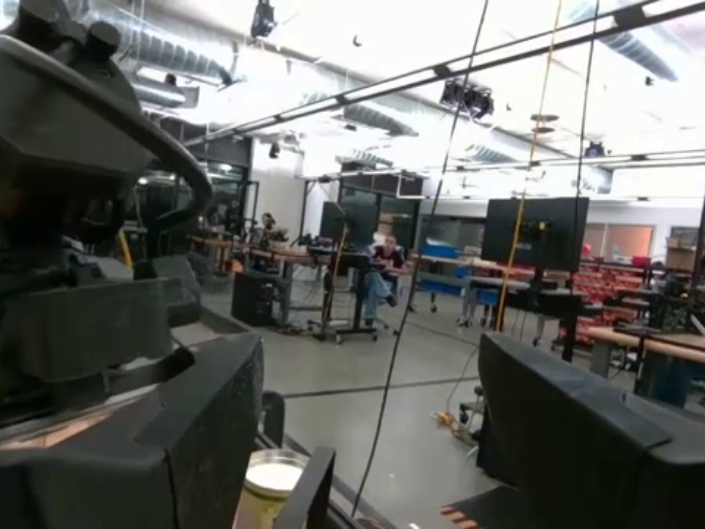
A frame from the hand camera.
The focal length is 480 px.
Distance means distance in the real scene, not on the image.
Query: how far between point x=680, y=125 and point x=510, y=21
Don't use digits.
Result: two hundred forty centimetres
Query: Measure point x=363, y=394 to point x=610, y=137, straight line. Don't use digits.
Result: three hundred seventy centimetres
Query: In this picture, how far from the camera is point x=340, y=260? Don't use digits.
Result: four hundred seventy-seven centimetres
